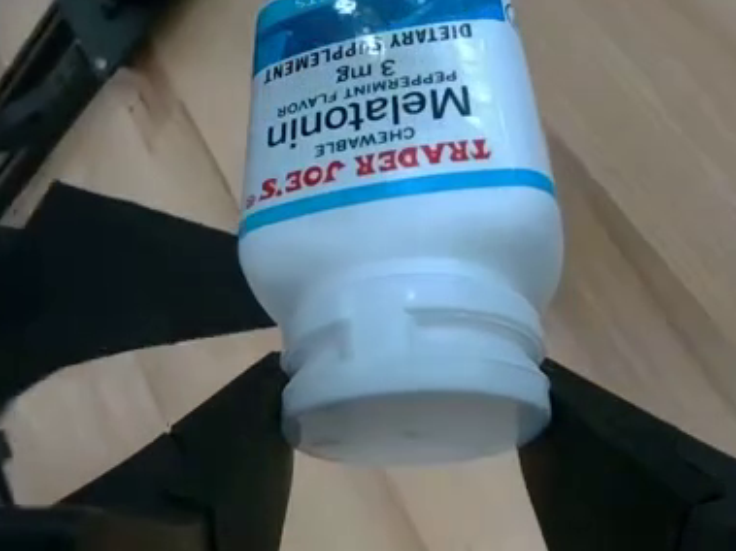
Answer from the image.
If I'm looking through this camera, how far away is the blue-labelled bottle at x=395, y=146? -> 9.1 centimeters.
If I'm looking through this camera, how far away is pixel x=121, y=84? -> 45.5 centimeters.
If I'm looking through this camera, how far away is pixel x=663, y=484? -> 6.4 centimeters.
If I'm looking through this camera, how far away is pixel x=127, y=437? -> 44.5 centimeters.
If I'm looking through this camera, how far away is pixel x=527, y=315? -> 8.6 centimeters.
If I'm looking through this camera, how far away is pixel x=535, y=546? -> 30.3 centimeters.
